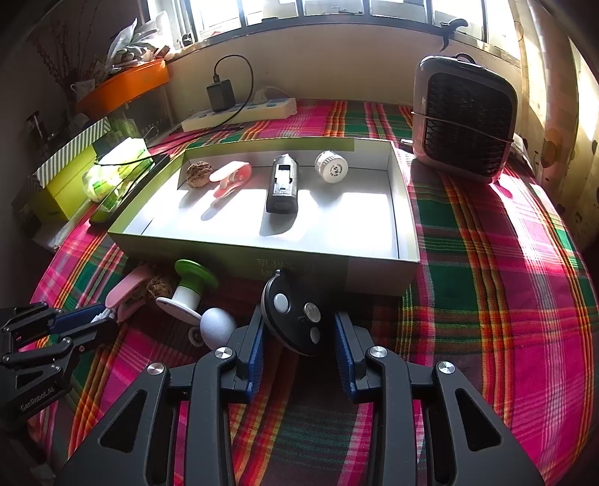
**Suppose the picture is reflected across a vertical line. Would the pink clip then sit to the left or right of the white cap at pixel 331,166?**
Right.

**If a level laser beam moves downward across the image from its top, which of the black round disc or the walnut does it cross first?**
The walnut.

**For the shortest reach from an image edge to the walnut, should the arm enter from the left or right edge?**
Left.

**From the camera's view, does putting your hand on the left side of the charger and pushing move the charger toward the white cap at pixel 331,166?**
Yes.

